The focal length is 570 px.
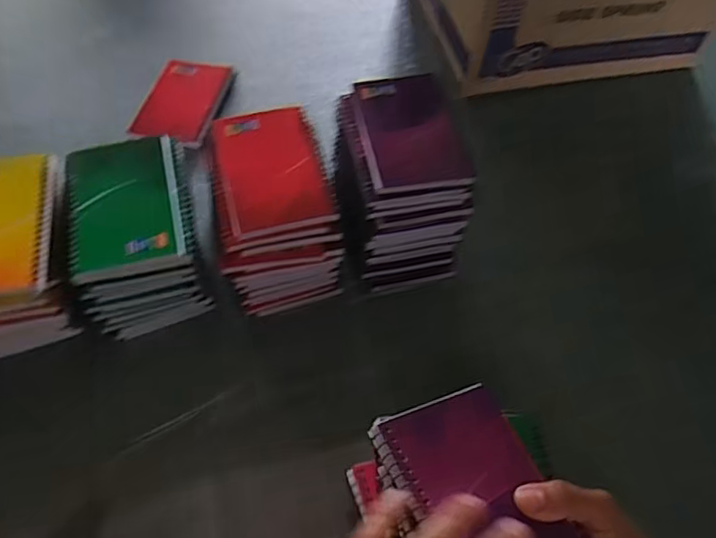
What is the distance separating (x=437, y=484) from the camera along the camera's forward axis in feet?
1.039

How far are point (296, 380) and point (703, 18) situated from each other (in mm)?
600

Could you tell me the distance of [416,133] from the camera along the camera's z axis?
19.58 inches

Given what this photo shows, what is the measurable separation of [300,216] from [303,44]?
0.384 meters

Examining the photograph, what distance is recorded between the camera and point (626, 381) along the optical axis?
0.482 meters

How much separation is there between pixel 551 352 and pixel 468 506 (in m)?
0.285

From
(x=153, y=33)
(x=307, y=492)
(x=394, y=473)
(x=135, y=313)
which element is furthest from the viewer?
(x=153, y=33)

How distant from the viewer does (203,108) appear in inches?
25.67

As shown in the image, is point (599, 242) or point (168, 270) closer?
point (168, 270)

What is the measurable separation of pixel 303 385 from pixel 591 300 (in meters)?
0.269

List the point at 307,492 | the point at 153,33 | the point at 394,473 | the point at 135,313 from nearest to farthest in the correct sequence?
the point at 394,473 → the point at 307,492 → the point at 135,313 → the point at 153,33

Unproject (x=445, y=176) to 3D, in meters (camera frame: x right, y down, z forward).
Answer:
(0.071, -0.076, 0.468)

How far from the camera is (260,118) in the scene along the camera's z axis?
0.513 meters

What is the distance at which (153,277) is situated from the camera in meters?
0.461

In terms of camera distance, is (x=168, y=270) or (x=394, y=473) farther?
(x=168, y=270)

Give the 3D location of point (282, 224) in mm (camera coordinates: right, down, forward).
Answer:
(-60, -35, 453)

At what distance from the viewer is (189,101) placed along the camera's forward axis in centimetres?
65.8

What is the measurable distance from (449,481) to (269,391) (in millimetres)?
204

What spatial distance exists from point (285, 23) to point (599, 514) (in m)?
0.702

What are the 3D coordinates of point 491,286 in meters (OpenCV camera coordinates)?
(0.137, 0.018, 0.589)

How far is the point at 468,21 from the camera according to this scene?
62.9 cm

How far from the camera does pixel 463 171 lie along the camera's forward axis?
0.469m

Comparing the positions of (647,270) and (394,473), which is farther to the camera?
(647,270)
